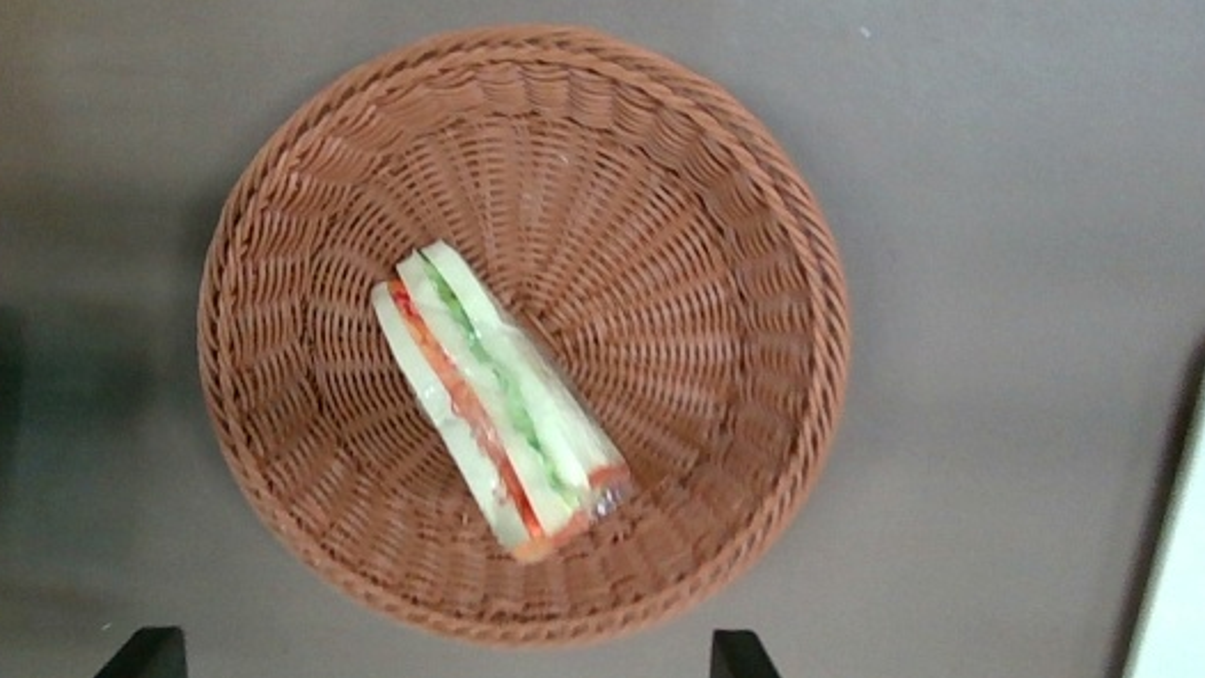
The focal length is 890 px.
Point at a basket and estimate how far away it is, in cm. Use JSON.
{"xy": [745, 278], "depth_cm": 42.1}
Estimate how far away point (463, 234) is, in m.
0.42
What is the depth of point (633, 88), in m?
0.37
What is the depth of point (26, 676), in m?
0.53
